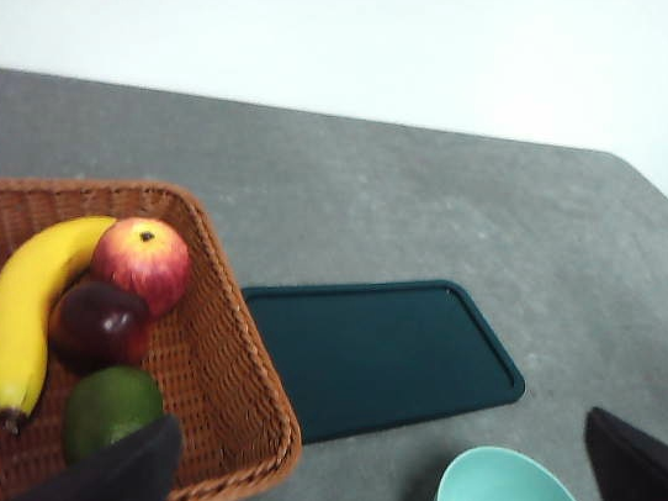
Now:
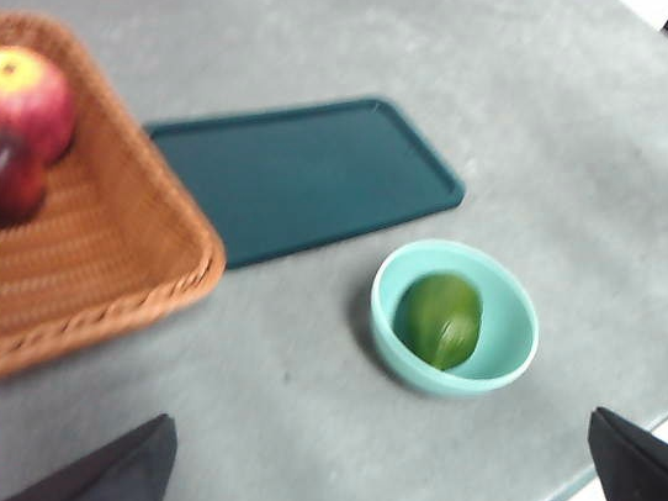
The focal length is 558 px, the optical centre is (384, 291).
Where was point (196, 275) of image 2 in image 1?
[274, 464]
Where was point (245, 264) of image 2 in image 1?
[313, 441]
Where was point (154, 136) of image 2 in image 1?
[247, 300]
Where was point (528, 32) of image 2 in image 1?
[590, 230]
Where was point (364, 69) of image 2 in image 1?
[439, 252]
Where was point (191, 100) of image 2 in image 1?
[284, 268]
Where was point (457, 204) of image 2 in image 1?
[517, 399]
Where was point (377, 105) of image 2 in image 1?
[449, 290]
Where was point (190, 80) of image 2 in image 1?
[285, 249]
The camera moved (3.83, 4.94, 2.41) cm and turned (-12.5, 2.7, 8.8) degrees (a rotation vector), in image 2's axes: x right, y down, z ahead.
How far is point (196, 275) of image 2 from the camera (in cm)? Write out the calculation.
In image 1: (274, 464)
Lens distortion: small
Corrected for the turn = (274, 464) rotated by (12.5, -2.7, -8.8) degrees = (270, 355)
Parallax in y = 355 − 275 = 80 px
Pixels from centre = 355 − 291 = 64 px
Depth = (focal length × move down − pixels from centre × move ahead) ÷ parallax = (558 × 4.94 − 64 × 2.41) ÷ 80 = (2756.52 − 154.24) ÷ 80 = 2602.28 ÷ 80 = 32.5 cm
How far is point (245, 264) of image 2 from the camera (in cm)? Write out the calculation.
In image 1: (313, 441)
Lens distortion: small
Corrected for the turn = (313, 441) rotated by (12.5, -2.7, -8.8) degrees = (303, 327)
Parallax in y = 327 − 264 = 63 px
Pixels from centre = 327 − 291 = 36 px
Depth = (focal length × move down − pixels from centre × move ahead) ÷ parallax = (558 × 4.94 − 36 × 2.41) ÷ 63 = (2756.52 − 86.76) ÷ 63 = 2669.76 ÷ 63 = 42.4 cm
